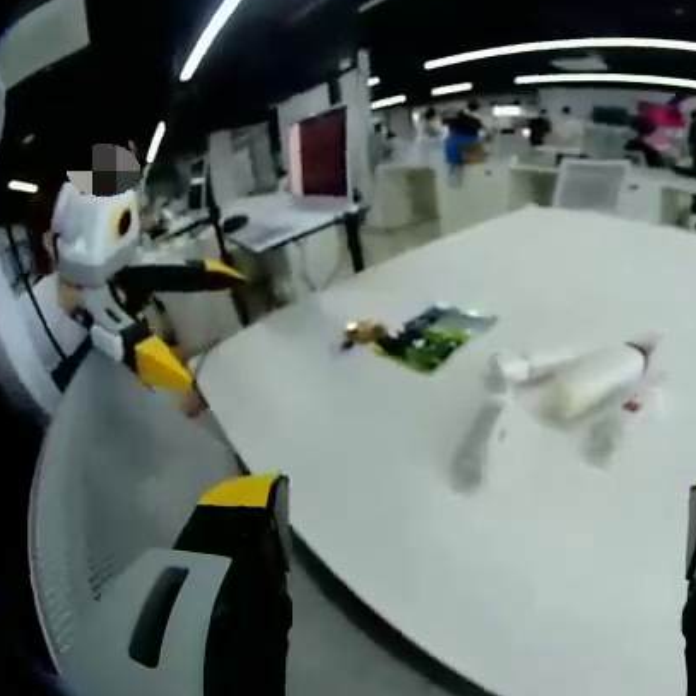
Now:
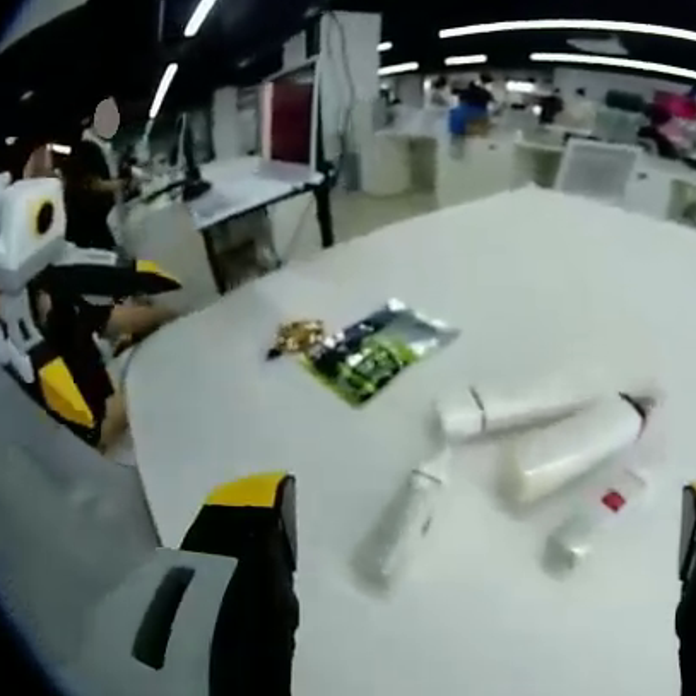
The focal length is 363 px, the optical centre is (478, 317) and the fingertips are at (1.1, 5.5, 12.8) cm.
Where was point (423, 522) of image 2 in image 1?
[499, 433]
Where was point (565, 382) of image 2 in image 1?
[587, 342]
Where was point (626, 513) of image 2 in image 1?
[643, 418]
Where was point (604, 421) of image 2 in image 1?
[618, 358]
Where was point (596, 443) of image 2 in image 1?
[614, 371]
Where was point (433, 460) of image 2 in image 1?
[499, 394]
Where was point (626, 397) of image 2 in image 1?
[632, 344]
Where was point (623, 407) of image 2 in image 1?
[631, 351]
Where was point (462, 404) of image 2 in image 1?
[514, 358]
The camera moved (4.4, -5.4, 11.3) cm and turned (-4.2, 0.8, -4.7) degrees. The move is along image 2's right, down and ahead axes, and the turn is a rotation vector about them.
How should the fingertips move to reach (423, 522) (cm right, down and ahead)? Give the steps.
Match in image 1: (499, 433)
Lens distortion: too large to triangulate
Depth by eye ~ 21.3 cm
Right of the camera ~ -3.7 cm
Down from the camera ~ 13.7 cm
Offset = (right, down, depth) - fingertips = (-3.7, 13.7, 21.3) - (1.1, 5.5, 12.8) = (-4.8, 8.2, 8.5) cm
Between the fingers? no
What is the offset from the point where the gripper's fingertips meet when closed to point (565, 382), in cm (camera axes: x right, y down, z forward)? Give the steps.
Match in image 1: (587, 342)
Lens distortion: small
Corrected for the turn = (587, 342) rotated by (4.2, -0.8, 4.7) degrees = (580, 324)
Disparity in y = 324 - 382 = -58 px
Pixels from centre = 324 - 317 = 7 px
Depth = (focal length * move down - pixels from centre * move ahead) / disparity = (363 * (-5.4) - 7 * 11.3) / (-58) = (-1960.2 - 79.1) / (-58) = -2039.3 / (-58) = 35.2 cm
Right of the camera ~ 8.7 cm
Down from the camera ~ 6.4 cm
Offset = (right, down, depth) - fingertips = (8.7, 6.4, 35.2) - (1.1, 5.5, 12.8) = (7.6, 0.9, 22.4) cm
Between the fingers? no
